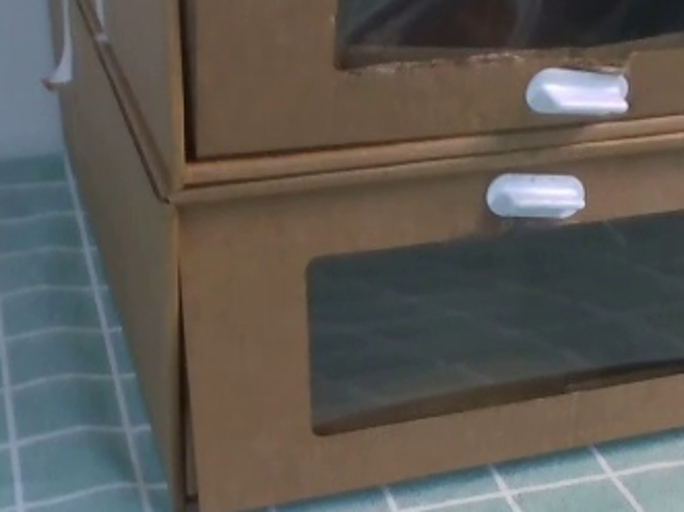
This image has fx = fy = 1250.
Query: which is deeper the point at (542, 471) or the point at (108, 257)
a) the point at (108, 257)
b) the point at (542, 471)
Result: a) the point at (108, 257)
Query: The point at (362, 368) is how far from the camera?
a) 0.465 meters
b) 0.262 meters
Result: a) 0.465 meters
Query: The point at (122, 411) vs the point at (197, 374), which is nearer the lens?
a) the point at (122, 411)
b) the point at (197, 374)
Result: b) the point at (197, 374)
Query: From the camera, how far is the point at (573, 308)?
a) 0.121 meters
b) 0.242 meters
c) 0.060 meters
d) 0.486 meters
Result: d) 0.486 meters
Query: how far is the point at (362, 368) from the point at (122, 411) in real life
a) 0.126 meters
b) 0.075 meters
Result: a) 0.126 meters
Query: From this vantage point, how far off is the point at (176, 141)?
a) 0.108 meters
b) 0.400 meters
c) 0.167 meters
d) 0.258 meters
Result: b) 0.400 meters
